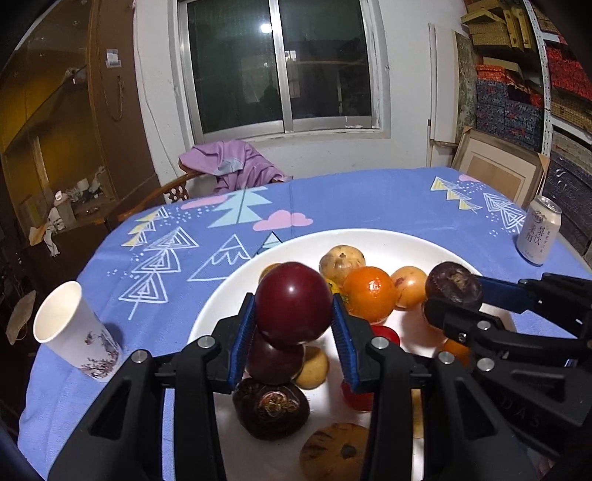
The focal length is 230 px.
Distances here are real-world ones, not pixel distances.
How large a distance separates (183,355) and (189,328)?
147 millimetres

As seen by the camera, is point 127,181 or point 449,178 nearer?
point 449,178

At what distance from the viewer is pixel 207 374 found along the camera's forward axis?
6.2 cm

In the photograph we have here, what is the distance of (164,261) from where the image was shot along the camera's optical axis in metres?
0.29

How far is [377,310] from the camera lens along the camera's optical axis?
0.15 meters

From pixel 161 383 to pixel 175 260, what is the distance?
0.25 m

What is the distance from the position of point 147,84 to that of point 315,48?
961 mm

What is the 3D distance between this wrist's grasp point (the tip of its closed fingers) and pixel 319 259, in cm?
10.2

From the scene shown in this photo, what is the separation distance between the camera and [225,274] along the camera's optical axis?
25.5 cm

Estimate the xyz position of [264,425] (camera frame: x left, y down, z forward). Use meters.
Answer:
(0.016, 0.103, 0.098)

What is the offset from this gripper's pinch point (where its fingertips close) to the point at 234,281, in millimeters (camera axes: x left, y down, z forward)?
(51, -1, 64)

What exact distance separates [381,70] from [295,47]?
0.51 m

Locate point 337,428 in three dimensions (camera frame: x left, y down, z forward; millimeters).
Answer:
(-24, 97, 88)

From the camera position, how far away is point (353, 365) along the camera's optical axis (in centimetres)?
7.0

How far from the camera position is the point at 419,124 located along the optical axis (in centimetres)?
108.6

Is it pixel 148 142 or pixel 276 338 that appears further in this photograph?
pixel 148 142

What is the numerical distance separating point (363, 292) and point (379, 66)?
1.42 meters

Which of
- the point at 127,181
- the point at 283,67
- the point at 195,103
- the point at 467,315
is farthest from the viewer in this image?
the point at 195,103

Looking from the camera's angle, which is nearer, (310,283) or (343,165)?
(310,283)

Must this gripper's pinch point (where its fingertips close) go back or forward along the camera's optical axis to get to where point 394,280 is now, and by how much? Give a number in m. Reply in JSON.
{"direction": "forward", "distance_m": 0.046}

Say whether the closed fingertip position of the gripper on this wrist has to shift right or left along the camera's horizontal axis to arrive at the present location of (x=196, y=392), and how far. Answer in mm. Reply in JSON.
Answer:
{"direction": "left", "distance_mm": 27}

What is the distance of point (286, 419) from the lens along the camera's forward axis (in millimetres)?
101

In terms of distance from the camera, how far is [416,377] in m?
0.06

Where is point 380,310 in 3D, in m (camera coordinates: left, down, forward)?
(-0.063, 0.048, 0.150)

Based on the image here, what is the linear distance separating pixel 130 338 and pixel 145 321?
0.03 m

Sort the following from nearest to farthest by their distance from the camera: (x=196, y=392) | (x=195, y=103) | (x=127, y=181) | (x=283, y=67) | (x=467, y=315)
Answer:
(x=196, y=392) < (x=467, y=315) < (x=127, y=181) < (x=283, y=67) < (x=195, y=103)

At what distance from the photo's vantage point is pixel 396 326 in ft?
0.55
